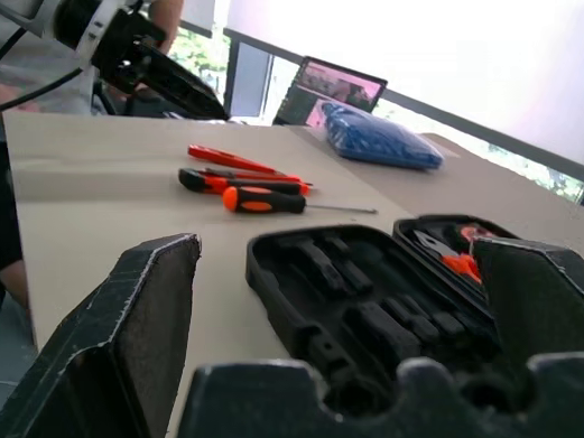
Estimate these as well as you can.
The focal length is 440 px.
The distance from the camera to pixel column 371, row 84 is 101.1 cm.
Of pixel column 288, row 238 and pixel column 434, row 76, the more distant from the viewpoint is pixel column 434, row 76.
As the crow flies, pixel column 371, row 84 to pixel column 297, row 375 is 103.0 cm.
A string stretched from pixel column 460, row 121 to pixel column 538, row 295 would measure 101.0 cm.
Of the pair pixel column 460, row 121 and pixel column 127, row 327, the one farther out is pixel column 460, row 121.
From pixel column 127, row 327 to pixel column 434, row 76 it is 112.4 cm.
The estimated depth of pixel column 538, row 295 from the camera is 7.4 cm.
